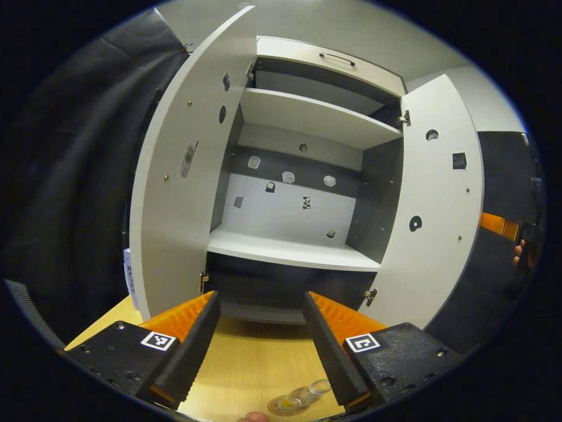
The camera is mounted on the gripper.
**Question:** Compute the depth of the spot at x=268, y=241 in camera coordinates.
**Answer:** 55.3 cm

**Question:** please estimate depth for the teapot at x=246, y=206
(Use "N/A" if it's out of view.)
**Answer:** N/A

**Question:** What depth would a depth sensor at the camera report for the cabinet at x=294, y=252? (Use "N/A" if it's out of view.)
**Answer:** 47.9 cm

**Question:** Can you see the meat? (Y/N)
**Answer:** N

